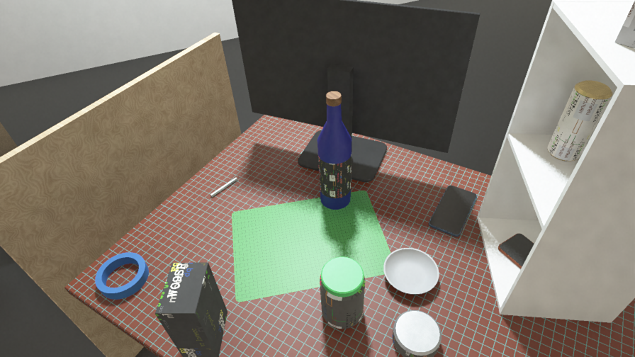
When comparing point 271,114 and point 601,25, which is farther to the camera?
point 271,114

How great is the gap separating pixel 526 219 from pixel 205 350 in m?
0.744

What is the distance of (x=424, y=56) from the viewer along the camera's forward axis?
854mm

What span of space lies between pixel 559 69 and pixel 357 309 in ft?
1.774

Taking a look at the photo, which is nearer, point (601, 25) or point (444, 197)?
point (601, 25)

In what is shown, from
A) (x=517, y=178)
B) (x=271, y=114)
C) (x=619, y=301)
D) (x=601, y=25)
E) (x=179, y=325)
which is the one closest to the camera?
(x=601, y=25)

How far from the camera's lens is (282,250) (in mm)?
910

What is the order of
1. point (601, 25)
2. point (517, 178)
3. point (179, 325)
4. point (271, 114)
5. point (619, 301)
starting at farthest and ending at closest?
point (271, 114) → point (517, 178) → point (619, 301) → point (179, 325) → point (601, 25)

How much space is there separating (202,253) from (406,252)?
45.4 centimetres

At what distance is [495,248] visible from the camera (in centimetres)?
87.9

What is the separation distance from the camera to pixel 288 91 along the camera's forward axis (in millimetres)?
1060

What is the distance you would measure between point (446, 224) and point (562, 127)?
337 mm

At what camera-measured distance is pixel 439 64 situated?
854 millimetres

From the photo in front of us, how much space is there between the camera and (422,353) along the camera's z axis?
69.8cm

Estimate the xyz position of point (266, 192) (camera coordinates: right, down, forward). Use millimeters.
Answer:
(-131, 36, 1047)

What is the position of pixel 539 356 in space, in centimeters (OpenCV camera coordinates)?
(39.5, 31.7, 71.8)

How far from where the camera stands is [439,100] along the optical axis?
0.908 m

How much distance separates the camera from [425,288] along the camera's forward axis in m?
0.811

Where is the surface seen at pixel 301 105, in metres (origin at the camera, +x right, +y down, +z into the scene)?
(-0.042, -0.195, 1.072)

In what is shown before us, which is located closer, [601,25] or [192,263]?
[601,25]

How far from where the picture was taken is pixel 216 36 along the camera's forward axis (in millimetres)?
1260

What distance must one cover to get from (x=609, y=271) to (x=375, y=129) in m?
0.567

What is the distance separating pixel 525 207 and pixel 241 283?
64.8 centimetres
